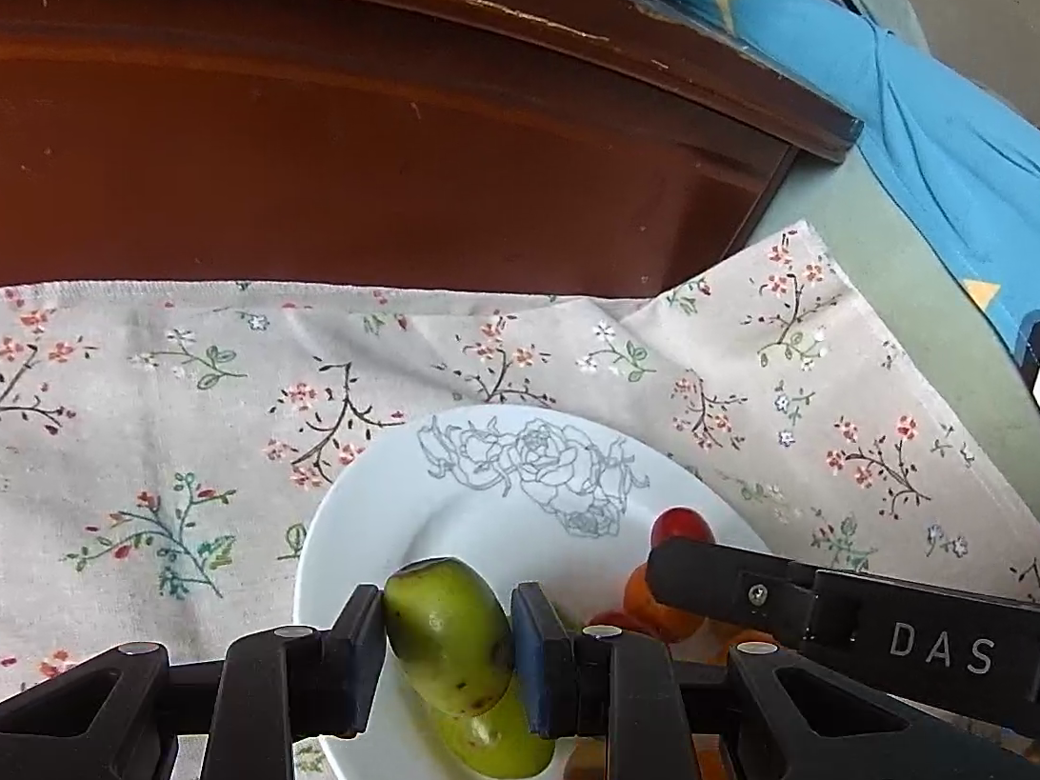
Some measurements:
Input: Does the part of the brown wooden cabinet near column 261, row 152 lie within pixel columns width / 2 to width?
Output: no
Input: Reading the photo right to left like a line of Arabic text, do you come to the brown wooden cabinet near column 261, row 152 before or after the photo's centre?
Output: after
